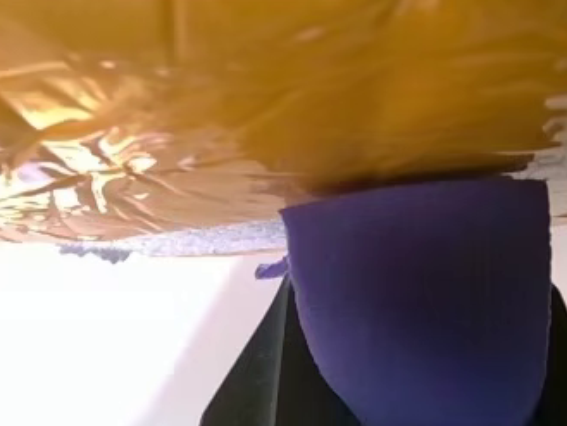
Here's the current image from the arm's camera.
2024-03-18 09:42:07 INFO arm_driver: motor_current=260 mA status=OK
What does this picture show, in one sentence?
It shows a close-up of a dark gripper finger with a purple pad right up against a crinkled, glossy amber-gold surface.
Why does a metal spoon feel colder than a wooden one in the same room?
Metal conducts heat away from your hand faster than wood does.
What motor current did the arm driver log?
260 mA
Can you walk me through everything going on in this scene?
A shiny, wrinkled amber-gold surface fills the top of the view, catching bright glints on the left. Below it, a purple pad on a dark gripper finger reaches up to its lower edge. The background is pale, with a very bright white patch at the lower left.
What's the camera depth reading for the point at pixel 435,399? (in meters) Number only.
0.062
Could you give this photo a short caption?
Purple-tipped gripper beneath shiny amber film
